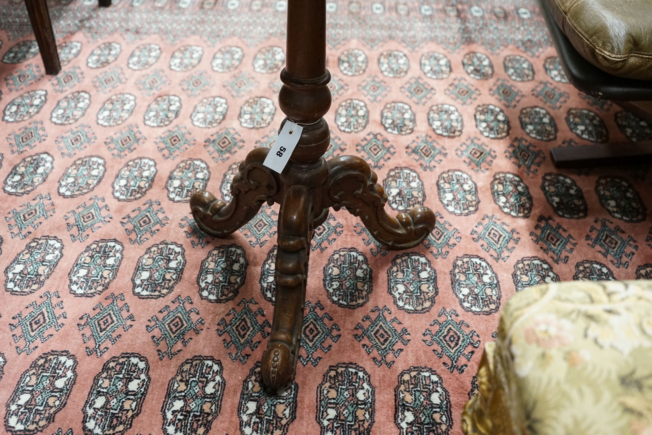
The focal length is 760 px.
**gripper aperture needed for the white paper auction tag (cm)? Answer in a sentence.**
I'd put it at 2.5 cm.

